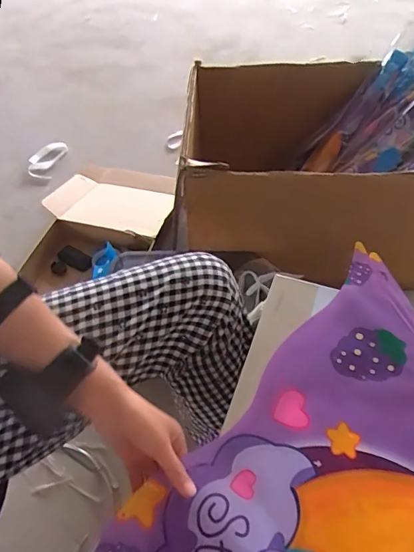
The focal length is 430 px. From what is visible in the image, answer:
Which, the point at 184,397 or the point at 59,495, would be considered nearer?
the point at 184,397

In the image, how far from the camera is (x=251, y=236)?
3.150 feet

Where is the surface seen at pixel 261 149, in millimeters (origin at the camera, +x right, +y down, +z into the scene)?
(150, -347, 1171)

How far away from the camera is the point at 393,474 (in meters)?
0.46

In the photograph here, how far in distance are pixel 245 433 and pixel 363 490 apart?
13.4 centimetres

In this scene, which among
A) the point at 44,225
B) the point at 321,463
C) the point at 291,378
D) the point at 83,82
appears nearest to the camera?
the point at 321,463

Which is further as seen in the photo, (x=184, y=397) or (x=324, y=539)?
(x=184, y=397)

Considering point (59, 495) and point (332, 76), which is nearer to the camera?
point (59, 495)

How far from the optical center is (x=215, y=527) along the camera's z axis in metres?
0.43

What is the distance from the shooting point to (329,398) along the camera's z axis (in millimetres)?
509

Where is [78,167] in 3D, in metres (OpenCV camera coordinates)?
(-0.447, -0.375, 1.487)

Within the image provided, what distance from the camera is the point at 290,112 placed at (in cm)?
111.7

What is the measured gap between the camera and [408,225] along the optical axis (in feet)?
2.87

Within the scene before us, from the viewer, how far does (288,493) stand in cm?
45.2

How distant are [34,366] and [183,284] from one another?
19.4 cm

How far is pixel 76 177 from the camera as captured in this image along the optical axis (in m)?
1.41

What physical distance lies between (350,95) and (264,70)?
0.726 feet

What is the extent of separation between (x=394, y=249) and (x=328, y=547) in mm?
680

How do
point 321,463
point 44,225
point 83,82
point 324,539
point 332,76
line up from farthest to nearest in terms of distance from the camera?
point 83,82 > point 44,225 > point 332,76 > point 321,463 > point 324,539

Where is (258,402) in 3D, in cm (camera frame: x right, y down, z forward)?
(6.2, 15.2, 51.3)

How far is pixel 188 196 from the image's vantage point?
2.955 ft

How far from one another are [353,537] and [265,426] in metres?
0.14

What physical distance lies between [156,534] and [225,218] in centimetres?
64.1
